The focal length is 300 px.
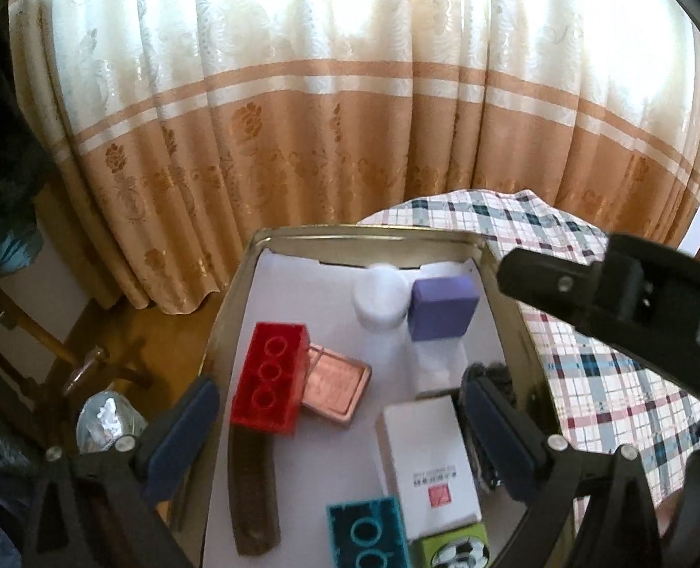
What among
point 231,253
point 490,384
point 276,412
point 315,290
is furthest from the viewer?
point 231,253

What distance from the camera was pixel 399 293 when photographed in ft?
0.56

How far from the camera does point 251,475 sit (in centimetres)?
13.0

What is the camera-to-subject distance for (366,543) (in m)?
0.09

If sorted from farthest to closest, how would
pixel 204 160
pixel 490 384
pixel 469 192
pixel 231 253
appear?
pixel 231 253 > pixel 204 160 > pixel 469 192 > pixel 490 384

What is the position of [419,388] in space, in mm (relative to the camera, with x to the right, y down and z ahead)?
(42, 61, 166)

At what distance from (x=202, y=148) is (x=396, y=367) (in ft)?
2.05

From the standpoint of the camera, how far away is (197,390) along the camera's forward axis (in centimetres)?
8.8

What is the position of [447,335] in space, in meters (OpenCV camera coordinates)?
(0.064, 0.034, 0.187)

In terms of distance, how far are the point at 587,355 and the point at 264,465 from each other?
28.5 centimetres

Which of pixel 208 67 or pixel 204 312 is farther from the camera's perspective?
pixel 204 312

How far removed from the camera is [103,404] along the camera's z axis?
0.51 m

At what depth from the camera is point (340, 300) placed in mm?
240

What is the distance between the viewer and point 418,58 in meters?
0.40

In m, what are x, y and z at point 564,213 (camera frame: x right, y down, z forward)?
(0.332, -0.112, 0.363)

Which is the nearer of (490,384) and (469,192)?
(490,384)

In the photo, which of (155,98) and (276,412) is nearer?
(276,412)

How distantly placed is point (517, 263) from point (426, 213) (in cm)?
26.1

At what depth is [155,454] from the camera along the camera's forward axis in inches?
2.28

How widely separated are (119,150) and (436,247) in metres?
0.78

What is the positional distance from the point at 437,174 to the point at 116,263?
1015mm

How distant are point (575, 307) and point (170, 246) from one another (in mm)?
936

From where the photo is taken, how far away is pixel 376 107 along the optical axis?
1.584ft
